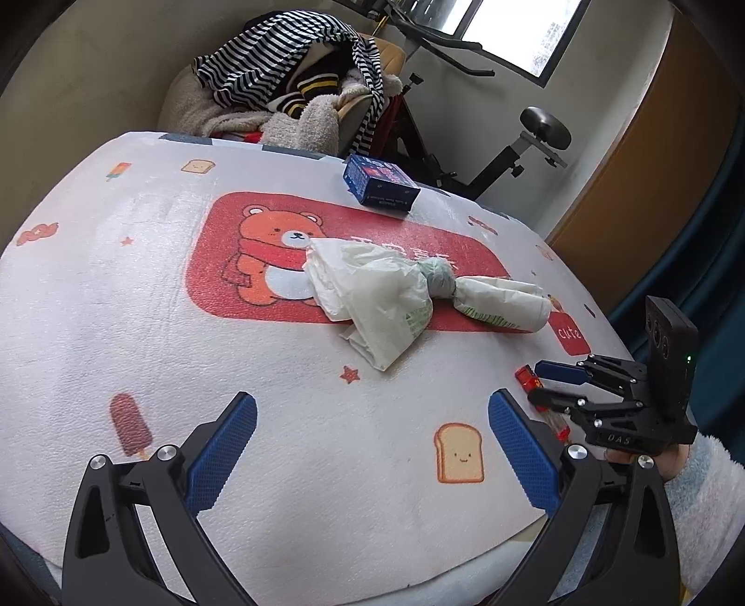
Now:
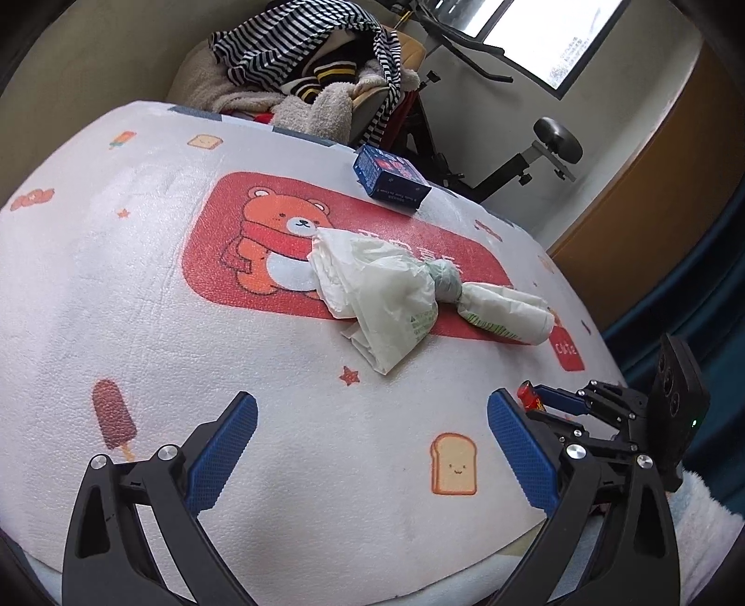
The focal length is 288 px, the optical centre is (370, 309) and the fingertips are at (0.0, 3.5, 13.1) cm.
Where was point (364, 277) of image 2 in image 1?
[356, 280]
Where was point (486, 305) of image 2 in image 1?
[480, 297]
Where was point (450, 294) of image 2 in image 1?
[444, 290]
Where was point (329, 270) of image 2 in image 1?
[323, 277]
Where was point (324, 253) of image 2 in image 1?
[318, 262]
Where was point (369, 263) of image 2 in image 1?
[360, 267]
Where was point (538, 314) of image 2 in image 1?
[533, 301]
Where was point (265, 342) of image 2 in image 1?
[268, 349]
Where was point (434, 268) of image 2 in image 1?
[426, 266]
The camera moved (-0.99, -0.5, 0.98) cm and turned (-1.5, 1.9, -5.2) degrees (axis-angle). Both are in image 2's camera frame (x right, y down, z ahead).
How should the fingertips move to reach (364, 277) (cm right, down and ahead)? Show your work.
In image 1: (356, 280)
Lens distortion: small
Corrected for the turn = (356, 280) rotated by (1.5, -1.9, 5.2) degrees = (349, 271)
Disparity in x = 349 − 364 = -15 px
Pixels from centre = 349 − 370 = -21 px
Depth = (focal length × move right − pixels from centre × move ahead) / disparity = (288 × (-0.99) − (-21) × 0.98) / (-15) = (-285.12 − (-20.58)) / (-15) = -264.54 / (-15) = 17.6 cm
Right of the camera = (x − centre x) × depth / focal length = (364 − 370) × 17.6 / 288 = -0.4 cm
Down from the camera = (y − centre y) × depth / focal length = (277 − 309) × 17.6 / 288 = -2.0 cm
Offset = (right, down, depth) − fingertips = (-0.4, -2.0, 17.6) − (0.0, 3.5, 13.1) = (-0.4, -5.5, 4.5) cm
Between the fingers? no
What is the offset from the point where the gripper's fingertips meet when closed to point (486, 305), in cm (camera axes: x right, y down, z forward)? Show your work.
In image 1: (480, 297)
Lens distortion: small
Corrected for the turn = (480, 297) rotated by (1.5, -1.9, 5.2) degrees = (470, 299)
Disparity in x = 470 − 486 = -16 px
Pixels from centre = 470 − 370 = 100 px
Depth = (focal length × move right − pixels from centre × move ahead) / disparity = (288 × (-0.99) − 100 × 0.98) / (-16) = (-285.12 − 98) / (-16) = -383.12 / (-16) = 23.9 cm
Right of the camera ≈ 10.2 cm
Down from the camera ≈ -0.4 cm
Offset = (right, down, depth) − fingertips = (10.2, -0.4, 23.9) − (0.0, 3.5, 13.1) = (10.2, -3.9, 10.8) cm
Between the fingers? no
